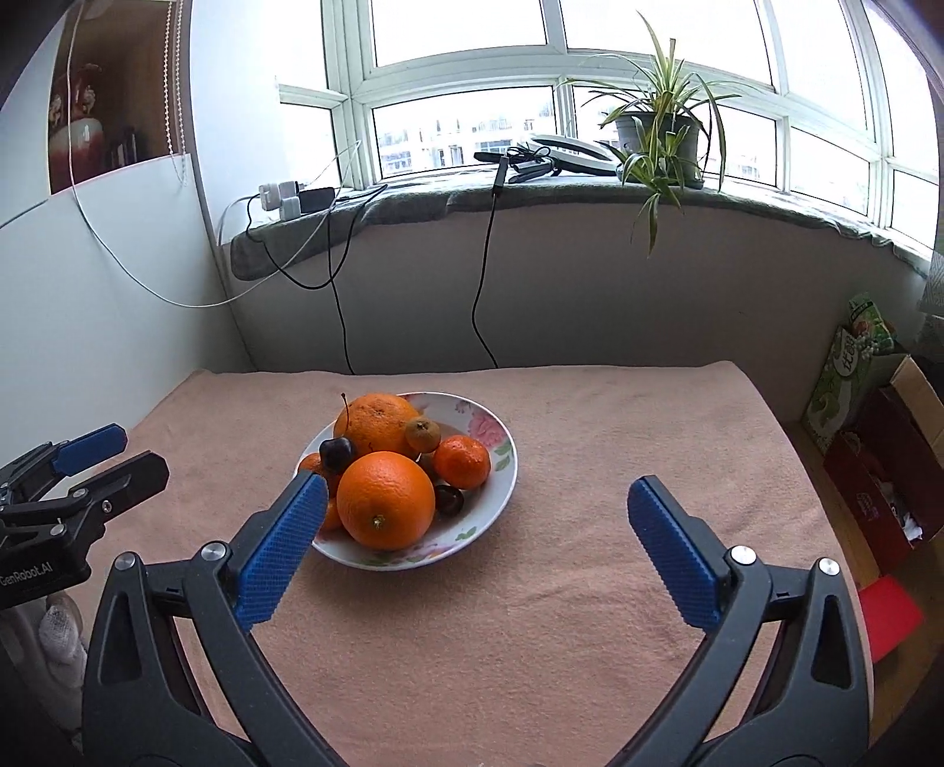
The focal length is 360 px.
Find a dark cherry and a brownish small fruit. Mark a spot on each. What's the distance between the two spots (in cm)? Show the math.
Dark cherry: at (337, 453), depth ~ 23.1 cm
Brownish small fruit: at (422, 433), depth ~ 25.3 cm
Difference in the image plane ~ 5.8 cm
Depth difference = 25.3 - 23.1 = 2.2 cm
Total distance = sqrt(difference in the image plane**2 + depth difference**2) = sqrt(5.8**2 + 2.2**2) = 6.2 cm
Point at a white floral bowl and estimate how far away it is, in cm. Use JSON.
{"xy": [499, 472], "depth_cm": 25.7}
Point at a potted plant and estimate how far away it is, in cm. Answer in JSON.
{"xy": [655, 141], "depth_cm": 31.8}
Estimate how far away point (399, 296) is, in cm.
52.2
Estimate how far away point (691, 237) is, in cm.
42.2
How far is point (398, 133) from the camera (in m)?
1.06
